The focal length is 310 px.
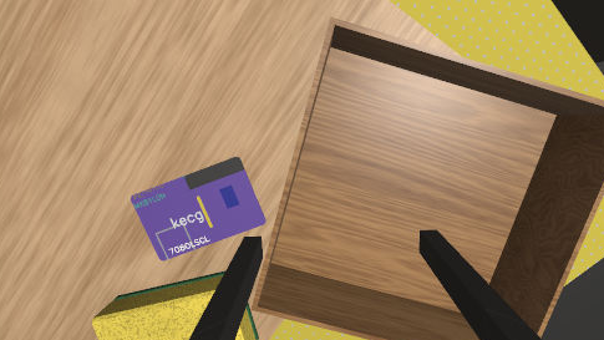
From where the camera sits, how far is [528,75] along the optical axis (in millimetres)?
206

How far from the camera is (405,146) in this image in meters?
0.215

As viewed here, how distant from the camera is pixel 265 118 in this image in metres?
0.220

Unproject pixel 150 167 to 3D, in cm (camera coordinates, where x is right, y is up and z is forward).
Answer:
(-10.8, 0.2, 23.1)

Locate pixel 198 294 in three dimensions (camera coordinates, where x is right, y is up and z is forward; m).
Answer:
(-0.069, -0.083, 0.216)

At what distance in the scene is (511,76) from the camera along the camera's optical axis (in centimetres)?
15.3

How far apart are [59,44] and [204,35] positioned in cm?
9.8

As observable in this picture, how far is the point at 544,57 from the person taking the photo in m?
0.203

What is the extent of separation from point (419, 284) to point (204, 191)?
17.4 cm

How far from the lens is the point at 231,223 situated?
23.4 cm

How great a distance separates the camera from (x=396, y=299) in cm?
23.0

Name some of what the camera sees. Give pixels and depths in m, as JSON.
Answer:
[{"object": "bin", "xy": [431, 171], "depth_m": 0.217}, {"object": "card", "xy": [198, 208], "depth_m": 0.234}, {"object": "sponge", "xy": [162, 331], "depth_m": 0.220}]

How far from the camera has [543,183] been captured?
20.1cm
